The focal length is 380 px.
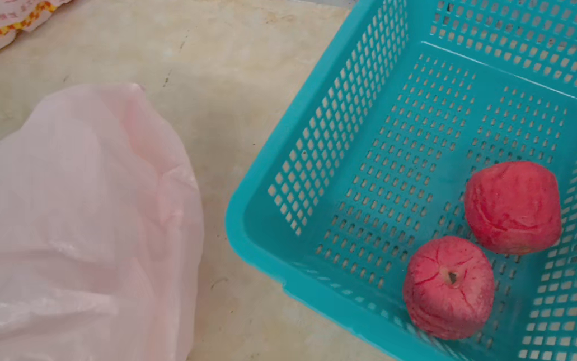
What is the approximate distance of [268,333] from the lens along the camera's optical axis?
12.62 inches

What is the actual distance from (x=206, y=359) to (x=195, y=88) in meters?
0.265

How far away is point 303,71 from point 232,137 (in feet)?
0.353

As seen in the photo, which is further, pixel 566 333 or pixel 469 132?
pixel 469 132

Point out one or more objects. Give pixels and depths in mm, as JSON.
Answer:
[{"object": "basket", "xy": [343, 110], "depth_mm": 331}]

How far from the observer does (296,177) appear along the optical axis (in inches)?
11.75

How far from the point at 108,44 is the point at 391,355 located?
46.3 centimetres

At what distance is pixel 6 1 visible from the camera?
1.510 feet

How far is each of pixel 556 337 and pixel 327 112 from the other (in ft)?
0.747

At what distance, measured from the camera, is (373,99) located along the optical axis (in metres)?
0.376

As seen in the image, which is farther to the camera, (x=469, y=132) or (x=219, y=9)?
(x=219, y=9)

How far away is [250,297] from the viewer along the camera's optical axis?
335 mm

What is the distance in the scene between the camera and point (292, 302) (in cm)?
32.7

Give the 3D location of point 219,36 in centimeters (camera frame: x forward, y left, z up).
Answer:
(47.0, 8.0, 16.1)

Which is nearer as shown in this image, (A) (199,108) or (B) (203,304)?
(B) (203,304)

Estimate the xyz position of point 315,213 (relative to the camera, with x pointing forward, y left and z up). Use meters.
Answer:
(0.342, -0.026, -0.029)

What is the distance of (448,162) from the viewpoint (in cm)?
35.4

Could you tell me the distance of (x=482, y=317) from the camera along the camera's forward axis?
25.2 cm
